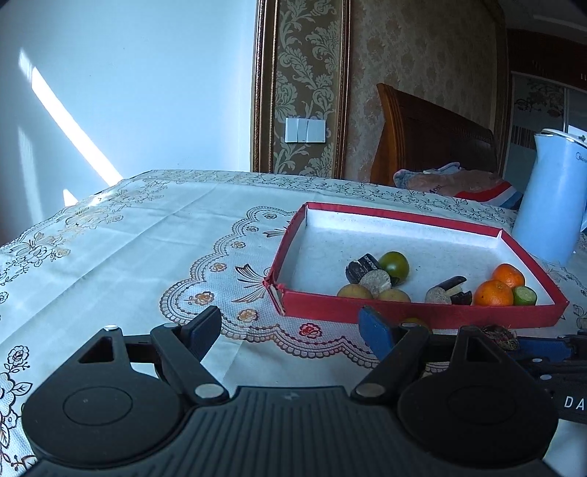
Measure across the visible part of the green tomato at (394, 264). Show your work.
Actual span ≈ 3.3 cm
Opposite edges: (387, 252), (404, 281)
Span in pixels = sqrt((404 - 387)^2 + (281 - 252)^2) = 34 px
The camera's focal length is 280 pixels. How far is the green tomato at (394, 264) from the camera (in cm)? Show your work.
Distance from the camera = focal length * actual span / span in pixels = 280 * 3.3 / 34 = 27.2 cm
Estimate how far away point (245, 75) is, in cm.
75.7
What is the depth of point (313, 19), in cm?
75.6
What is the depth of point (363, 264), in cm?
23.8
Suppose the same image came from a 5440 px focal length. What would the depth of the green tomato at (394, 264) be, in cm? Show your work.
Distance from the camera = focal length * actual span / span in pixels = 5440 * 3.3 / 34 = 528.0 cm
